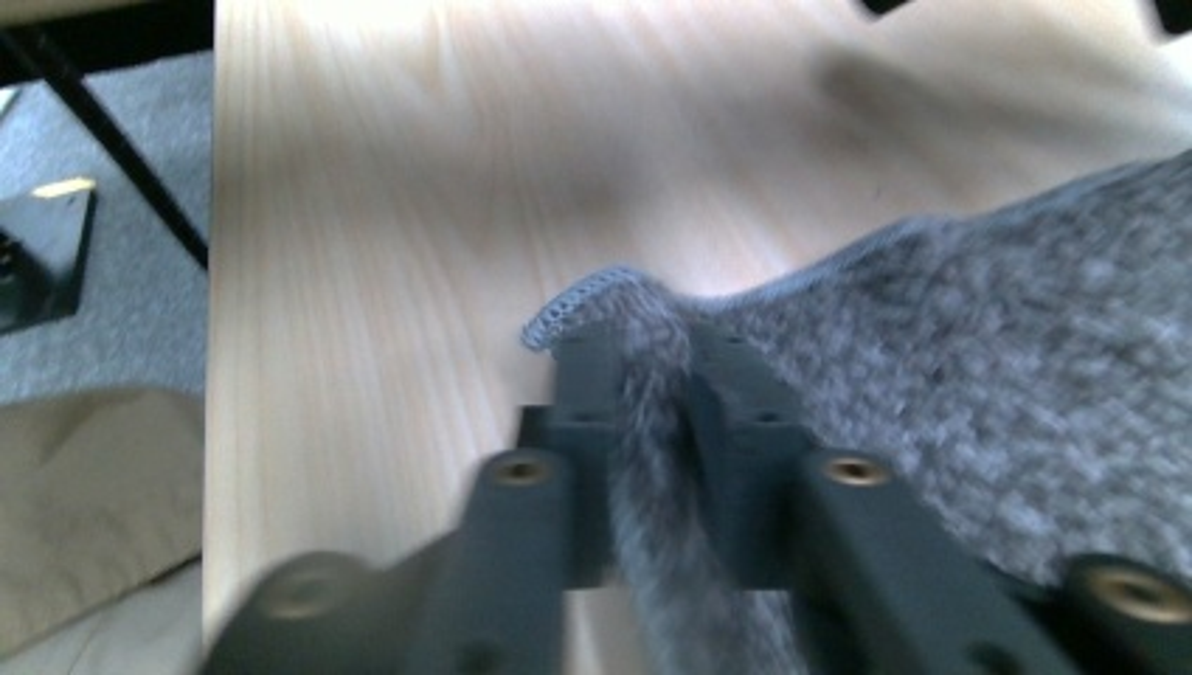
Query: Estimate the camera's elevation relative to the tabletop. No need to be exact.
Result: 12 centimetres
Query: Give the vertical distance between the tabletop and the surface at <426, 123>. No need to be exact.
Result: 0 centimetres
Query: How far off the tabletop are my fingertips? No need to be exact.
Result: 2 centimetres
